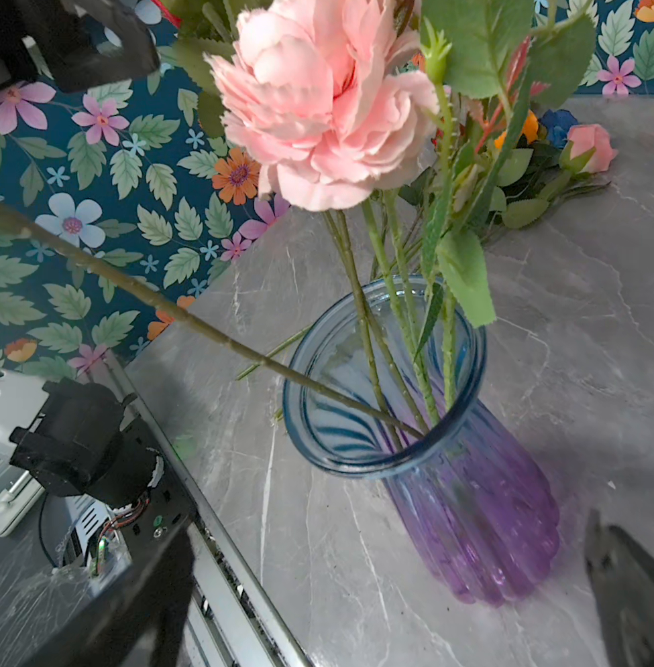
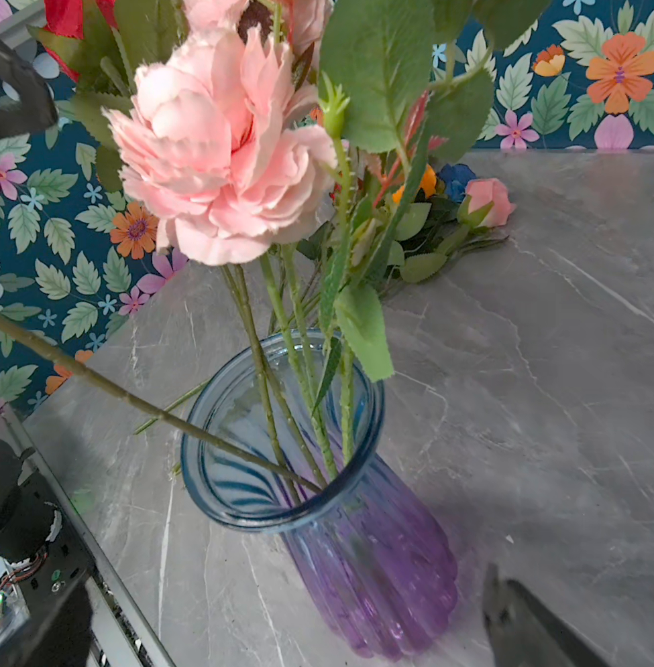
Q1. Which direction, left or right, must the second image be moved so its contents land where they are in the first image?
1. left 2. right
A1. 2

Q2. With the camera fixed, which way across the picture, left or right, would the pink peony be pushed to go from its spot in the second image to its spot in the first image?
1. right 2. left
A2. 1

